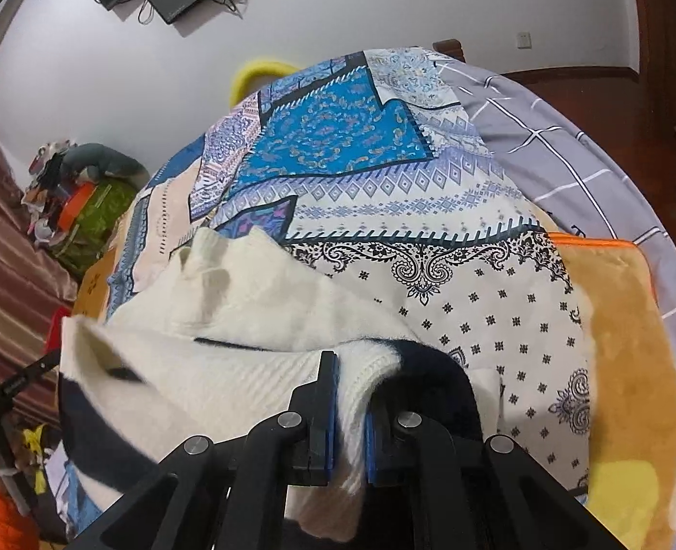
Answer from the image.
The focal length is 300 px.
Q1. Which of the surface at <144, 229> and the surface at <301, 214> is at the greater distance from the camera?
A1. the surface at <144, 229>

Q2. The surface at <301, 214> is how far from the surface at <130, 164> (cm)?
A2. 165.4 cm

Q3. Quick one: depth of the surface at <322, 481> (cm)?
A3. 6.2 cm

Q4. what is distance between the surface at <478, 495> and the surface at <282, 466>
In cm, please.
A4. 5.1 cm

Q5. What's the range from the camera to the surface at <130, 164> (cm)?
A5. 131.0 cm

